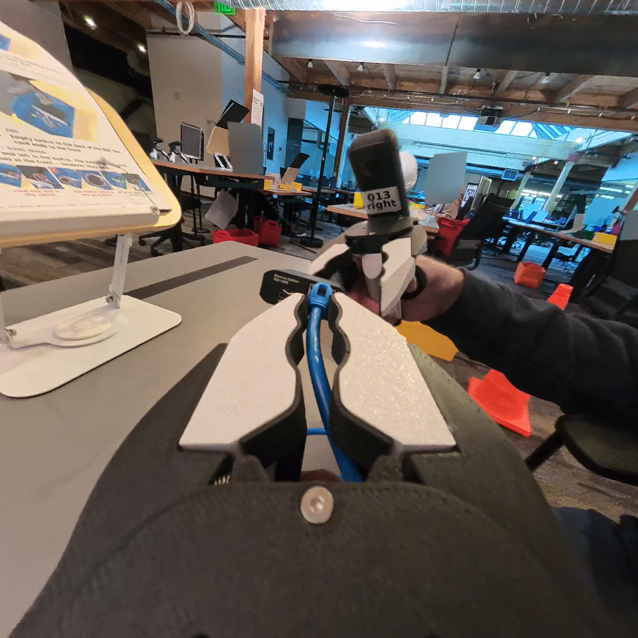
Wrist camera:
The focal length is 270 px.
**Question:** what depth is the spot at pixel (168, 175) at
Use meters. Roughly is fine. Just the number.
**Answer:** 2.25

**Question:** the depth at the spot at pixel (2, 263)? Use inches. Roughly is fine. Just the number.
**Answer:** 81

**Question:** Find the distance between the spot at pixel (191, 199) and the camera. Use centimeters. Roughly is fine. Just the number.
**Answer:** 280

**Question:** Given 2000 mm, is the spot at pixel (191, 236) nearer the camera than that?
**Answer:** no

